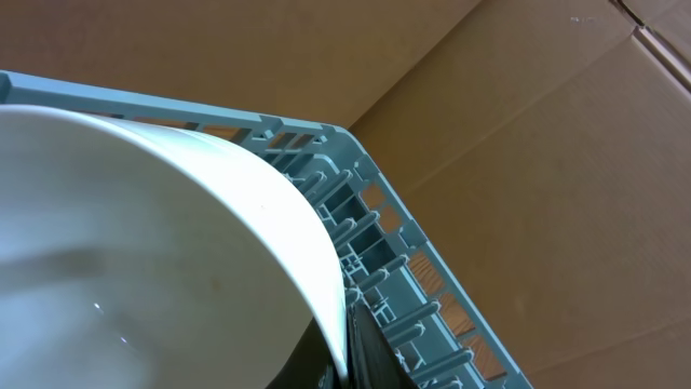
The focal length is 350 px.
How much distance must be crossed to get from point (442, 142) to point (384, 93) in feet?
0.422

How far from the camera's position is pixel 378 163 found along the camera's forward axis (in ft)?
2.144

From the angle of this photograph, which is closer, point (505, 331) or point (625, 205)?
point (625, 205)

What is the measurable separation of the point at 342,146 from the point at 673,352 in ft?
1.776

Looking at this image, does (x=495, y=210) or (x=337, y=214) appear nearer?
(x=337, y=214)

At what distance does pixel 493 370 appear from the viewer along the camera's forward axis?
369 mm

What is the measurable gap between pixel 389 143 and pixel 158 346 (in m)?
0.549

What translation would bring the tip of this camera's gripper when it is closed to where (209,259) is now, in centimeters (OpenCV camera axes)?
(-4.7, -1.1, 2.9)

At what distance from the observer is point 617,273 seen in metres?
0.502

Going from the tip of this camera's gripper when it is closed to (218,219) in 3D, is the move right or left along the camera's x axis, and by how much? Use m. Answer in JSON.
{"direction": "left", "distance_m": 0.041}

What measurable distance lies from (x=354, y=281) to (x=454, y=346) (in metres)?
0.124

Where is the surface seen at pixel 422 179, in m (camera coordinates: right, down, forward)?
(0.141, -0.022, 0.619)

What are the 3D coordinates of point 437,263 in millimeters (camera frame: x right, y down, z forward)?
(102, 76, 375)

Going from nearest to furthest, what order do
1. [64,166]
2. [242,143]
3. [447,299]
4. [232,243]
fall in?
[64,166], [232,243], [242,143], [447,299]

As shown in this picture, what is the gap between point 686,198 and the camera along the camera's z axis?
45.6 centimetres

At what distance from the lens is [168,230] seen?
0.121 metres

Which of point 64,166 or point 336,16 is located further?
point 336,16

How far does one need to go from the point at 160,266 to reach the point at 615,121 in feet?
1.907

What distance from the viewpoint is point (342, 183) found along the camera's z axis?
406mm

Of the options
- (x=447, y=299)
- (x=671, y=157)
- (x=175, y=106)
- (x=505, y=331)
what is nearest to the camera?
(x=175, y=106)

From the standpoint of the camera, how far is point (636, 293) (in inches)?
19.44

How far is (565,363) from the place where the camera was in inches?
21.65

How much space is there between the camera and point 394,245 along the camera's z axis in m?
0.396

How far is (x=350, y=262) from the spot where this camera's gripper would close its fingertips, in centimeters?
31.3

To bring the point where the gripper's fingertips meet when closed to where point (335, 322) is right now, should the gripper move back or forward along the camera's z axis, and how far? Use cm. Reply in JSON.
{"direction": "back", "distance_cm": 2.1}

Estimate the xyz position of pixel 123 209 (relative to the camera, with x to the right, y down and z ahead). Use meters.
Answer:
(-0.072, 0.005, 0.115)

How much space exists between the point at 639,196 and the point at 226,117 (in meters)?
0.546
